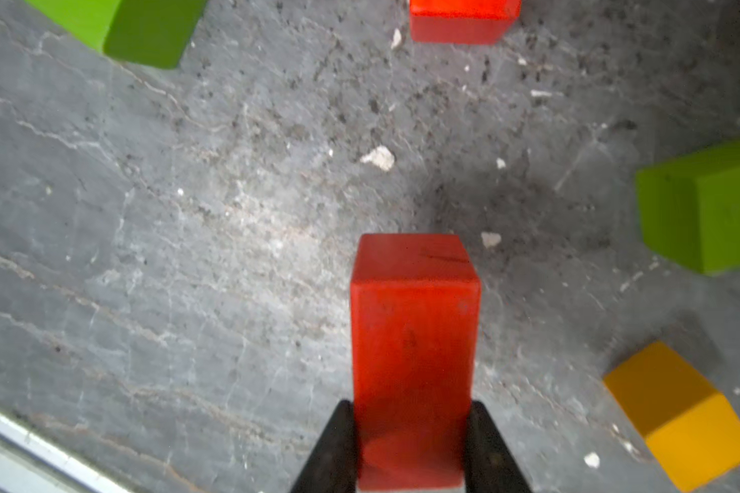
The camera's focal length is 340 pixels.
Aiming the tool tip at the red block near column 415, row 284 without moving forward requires 0.2 cm left and 4.4 cm up.
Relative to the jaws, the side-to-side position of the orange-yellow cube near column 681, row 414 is 8.8 cm right.
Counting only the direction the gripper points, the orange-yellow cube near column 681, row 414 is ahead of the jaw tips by 1.4 cm.
